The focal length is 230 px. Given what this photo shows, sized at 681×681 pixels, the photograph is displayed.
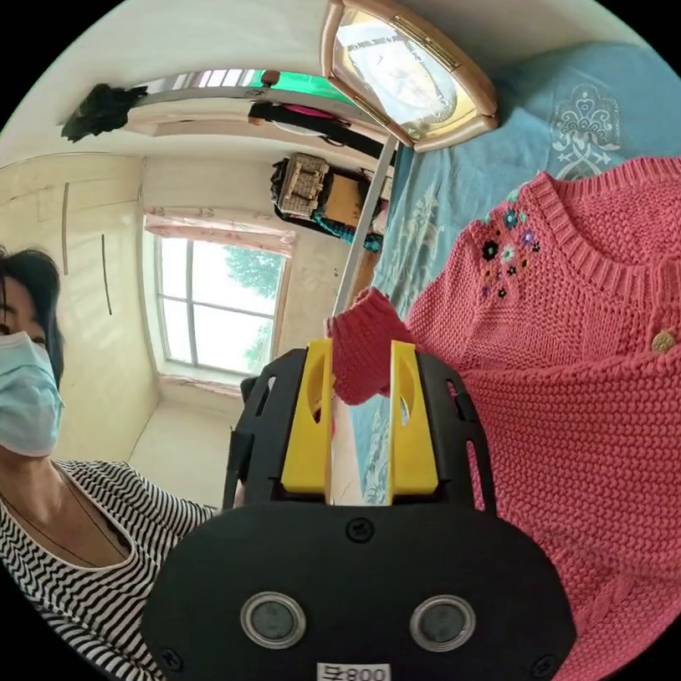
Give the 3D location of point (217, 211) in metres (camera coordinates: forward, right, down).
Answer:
(2.427, -1.522, -1.574)

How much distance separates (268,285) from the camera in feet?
10.37

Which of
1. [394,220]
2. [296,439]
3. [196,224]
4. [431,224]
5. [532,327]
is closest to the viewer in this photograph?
[296,439]

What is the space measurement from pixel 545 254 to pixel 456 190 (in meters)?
0.27

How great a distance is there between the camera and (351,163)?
1557 mm

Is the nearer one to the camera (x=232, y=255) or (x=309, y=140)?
(x=309, y=140)

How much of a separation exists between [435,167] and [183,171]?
3.31 metres

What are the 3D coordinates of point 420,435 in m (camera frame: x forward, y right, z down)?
(0.070, 0.026, 0.031)

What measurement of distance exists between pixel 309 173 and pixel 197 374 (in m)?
3.72

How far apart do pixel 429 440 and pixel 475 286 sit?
0.26 m

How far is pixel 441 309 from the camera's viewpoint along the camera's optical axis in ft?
1.14

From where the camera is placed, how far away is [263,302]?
3310mm

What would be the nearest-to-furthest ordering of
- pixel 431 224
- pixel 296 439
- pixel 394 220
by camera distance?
pixel 296 439 → pixel 431 224 → pixel 394 220

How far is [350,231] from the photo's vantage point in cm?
200.9

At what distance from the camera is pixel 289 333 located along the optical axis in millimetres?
3286

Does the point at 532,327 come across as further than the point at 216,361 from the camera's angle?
No

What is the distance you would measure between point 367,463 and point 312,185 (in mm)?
1934

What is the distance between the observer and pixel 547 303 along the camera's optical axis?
16.7 centimetres

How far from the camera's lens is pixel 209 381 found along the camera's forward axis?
3702 millimetres

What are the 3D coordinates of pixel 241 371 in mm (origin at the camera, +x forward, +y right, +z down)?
(3949, -1766, 525)

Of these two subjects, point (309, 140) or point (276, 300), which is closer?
point (309, 140)

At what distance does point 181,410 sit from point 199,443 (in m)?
0.84

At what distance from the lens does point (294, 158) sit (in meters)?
1.56
